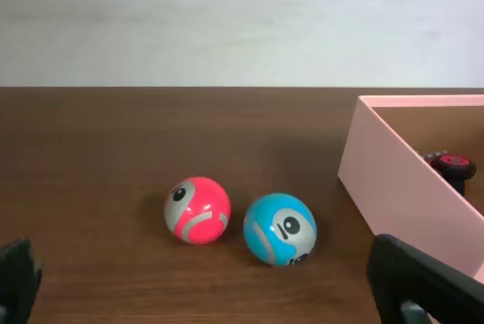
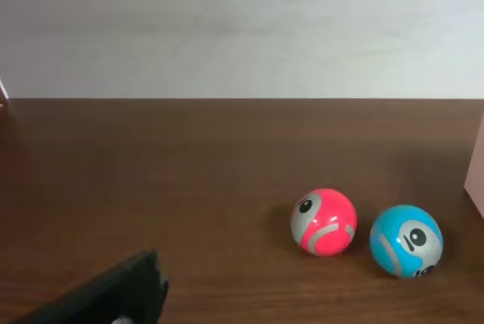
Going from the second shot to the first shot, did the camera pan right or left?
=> Right.
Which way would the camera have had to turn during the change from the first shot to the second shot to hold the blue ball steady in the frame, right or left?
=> Right.
